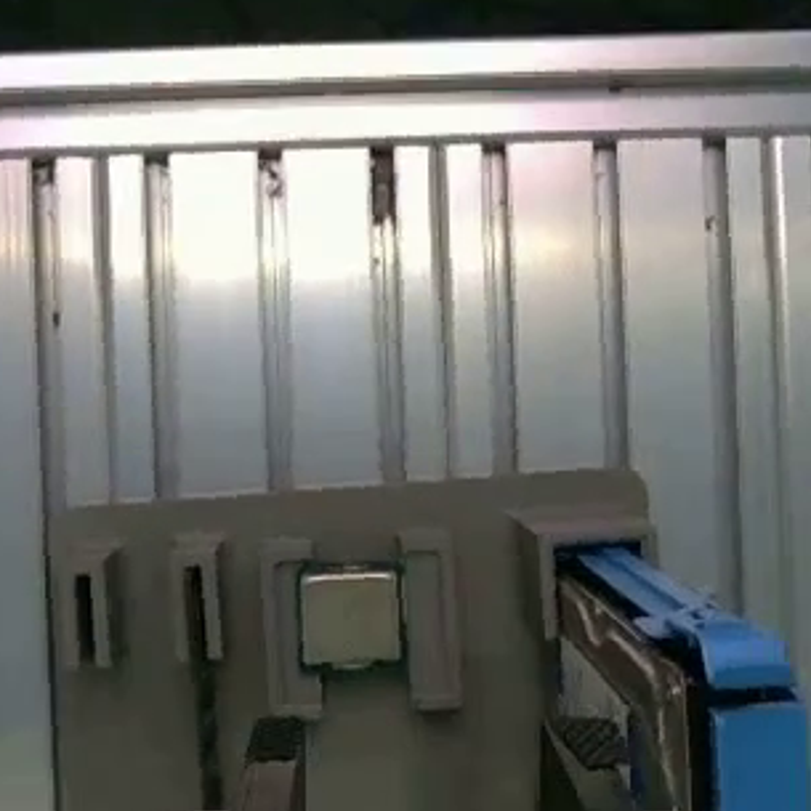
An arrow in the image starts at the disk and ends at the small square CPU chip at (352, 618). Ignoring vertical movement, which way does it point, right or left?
Left.
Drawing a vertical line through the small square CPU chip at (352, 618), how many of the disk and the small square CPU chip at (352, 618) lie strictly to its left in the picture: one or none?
None.
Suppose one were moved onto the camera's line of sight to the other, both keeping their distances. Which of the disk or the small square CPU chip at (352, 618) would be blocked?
The small square CPU chip.
